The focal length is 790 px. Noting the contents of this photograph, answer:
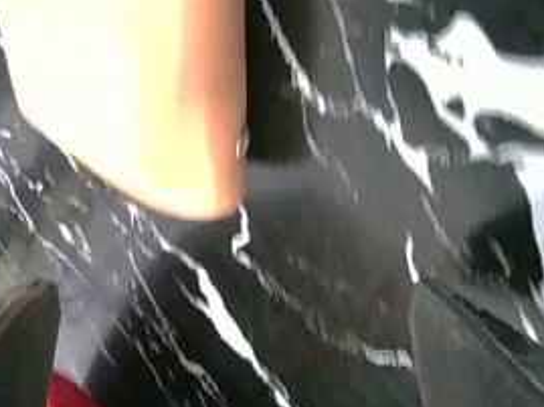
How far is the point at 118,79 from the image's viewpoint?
0.17 metres

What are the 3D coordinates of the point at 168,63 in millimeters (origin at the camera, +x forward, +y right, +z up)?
(153, -20, 27)

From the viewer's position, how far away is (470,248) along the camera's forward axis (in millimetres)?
153

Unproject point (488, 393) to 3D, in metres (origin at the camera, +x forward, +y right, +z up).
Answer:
(0.101, 0.027, -0.023)

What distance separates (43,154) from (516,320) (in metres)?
0.18

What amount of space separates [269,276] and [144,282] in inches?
2.75

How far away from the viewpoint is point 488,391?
101 mm

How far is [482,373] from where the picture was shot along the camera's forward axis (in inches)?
4.07

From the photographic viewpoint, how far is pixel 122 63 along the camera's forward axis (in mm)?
162

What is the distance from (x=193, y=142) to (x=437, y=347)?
68 mm

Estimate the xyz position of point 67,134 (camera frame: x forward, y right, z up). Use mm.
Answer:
(196, -51, 17)

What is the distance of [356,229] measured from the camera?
175 mm

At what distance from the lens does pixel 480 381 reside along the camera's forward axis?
0.343 ft

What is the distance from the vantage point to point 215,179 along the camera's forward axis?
0.564 ft

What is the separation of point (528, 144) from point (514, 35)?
0.063ft

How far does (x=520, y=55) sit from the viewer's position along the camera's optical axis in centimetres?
12.3

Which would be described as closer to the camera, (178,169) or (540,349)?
(540,349)

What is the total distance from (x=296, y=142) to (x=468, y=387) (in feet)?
0.26

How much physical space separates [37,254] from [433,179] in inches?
8.55
